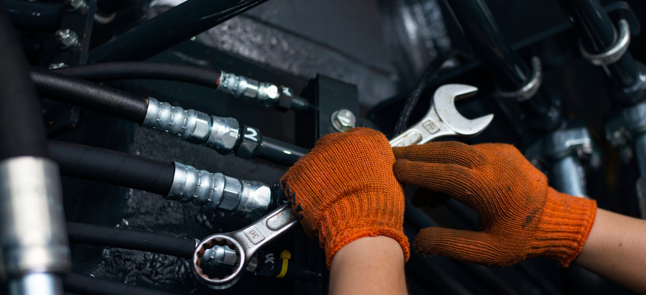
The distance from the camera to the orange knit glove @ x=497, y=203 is 66.4 cm.
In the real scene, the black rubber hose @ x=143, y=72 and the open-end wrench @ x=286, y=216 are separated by 22.4 cm, point to point.
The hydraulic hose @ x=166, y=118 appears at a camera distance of 64.6 cm.
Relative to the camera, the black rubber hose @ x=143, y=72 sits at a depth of 68.6 cm.
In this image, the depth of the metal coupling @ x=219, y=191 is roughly 63.5 cm.
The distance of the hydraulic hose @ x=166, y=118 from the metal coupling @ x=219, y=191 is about 9.3 cm.
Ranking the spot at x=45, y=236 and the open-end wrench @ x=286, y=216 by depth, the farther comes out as the open-end wrench @ x=286, y=216.
